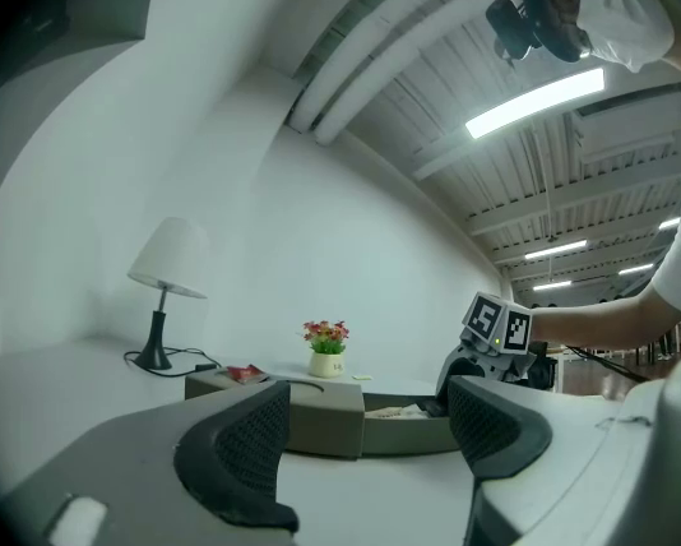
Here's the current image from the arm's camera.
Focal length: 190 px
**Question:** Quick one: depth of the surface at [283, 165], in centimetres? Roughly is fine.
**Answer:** 127 cm

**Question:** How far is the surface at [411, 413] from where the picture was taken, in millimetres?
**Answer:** 246 mm

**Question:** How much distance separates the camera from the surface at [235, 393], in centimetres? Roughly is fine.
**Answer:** 7 cm

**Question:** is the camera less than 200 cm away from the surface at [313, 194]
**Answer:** Yep

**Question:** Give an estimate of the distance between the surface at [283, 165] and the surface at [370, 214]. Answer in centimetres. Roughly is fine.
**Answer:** 81 cm

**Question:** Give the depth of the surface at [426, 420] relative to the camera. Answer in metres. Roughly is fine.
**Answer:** 0.19 m

